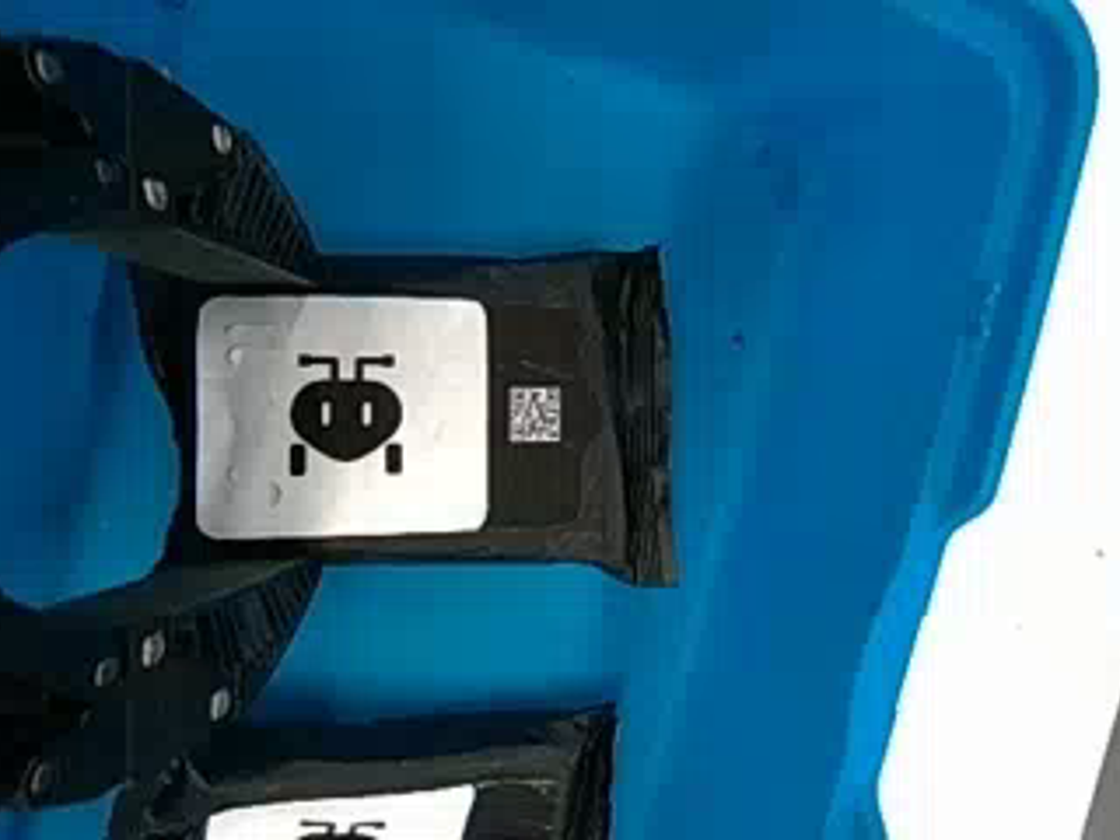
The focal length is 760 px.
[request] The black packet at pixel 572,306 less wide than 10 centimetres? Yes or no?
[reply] yes
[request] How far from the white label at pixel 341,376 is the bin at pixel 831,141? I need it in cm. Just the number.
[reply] 15.1
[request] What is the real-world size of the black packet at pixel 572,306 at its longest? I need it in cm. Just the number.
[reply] 12.1
